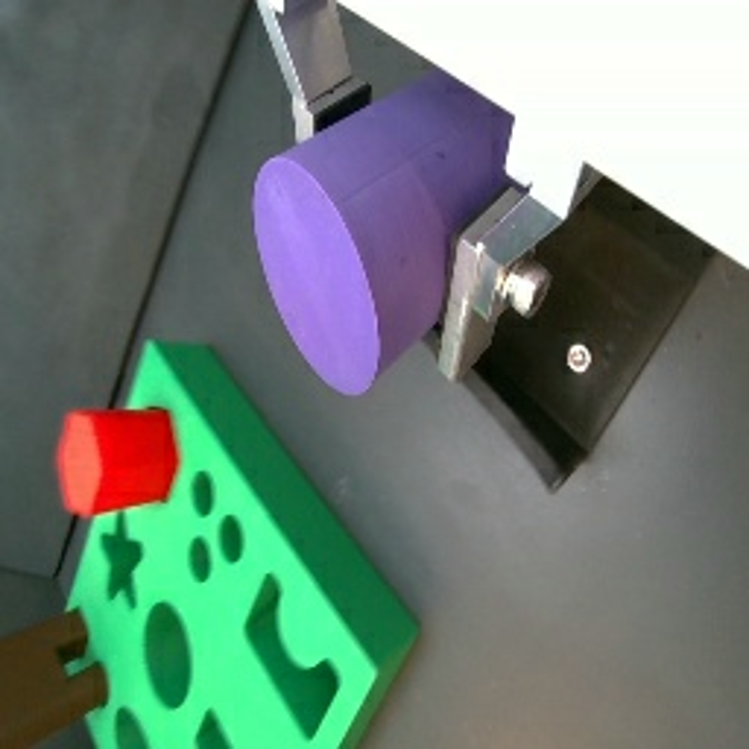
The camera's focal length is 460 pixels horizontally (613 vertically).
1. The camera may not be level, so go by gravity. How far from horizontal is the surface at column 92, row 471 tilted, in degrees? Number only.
2
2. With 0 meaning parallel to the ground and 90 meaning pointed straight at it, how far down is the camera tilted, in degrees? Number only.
59
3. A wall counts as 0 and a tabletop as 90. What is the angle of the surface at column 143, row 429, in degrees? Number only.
2
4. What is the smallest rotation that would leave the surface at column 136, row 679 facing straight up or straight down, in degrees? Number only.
1
